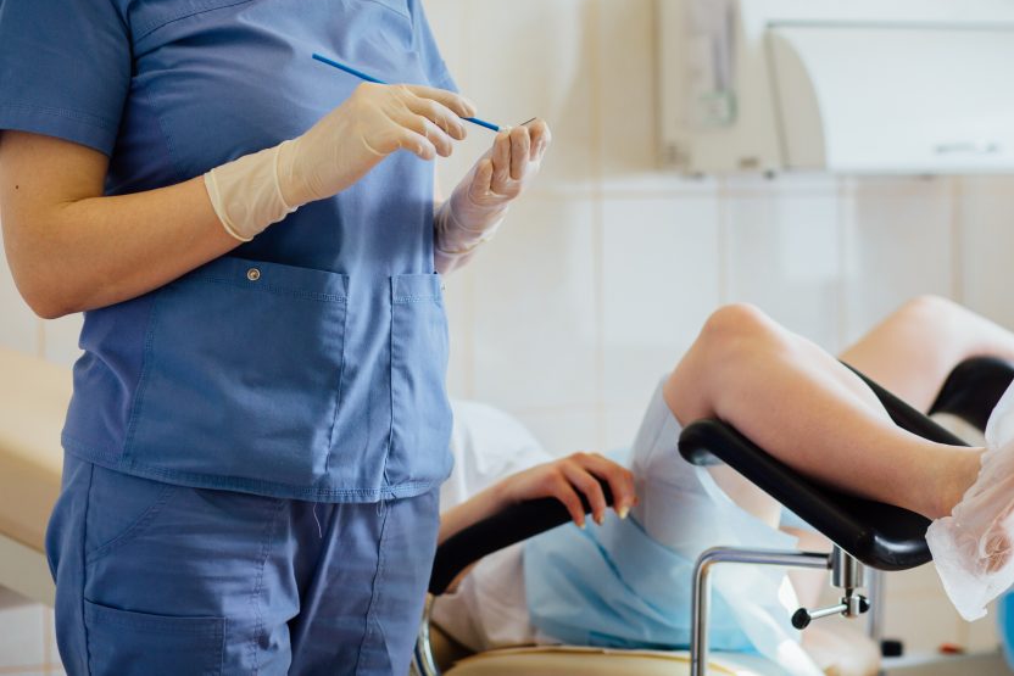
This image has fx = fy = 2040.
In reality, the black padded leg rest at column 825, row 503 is 16 centimeters wide.
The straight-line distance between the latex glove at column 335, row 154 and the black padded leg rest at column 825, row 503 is 60 centimeters.
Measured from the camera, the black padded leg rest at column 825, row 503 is 202 centimeters away.
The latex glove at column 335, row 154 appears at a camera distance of 184 centimeters.
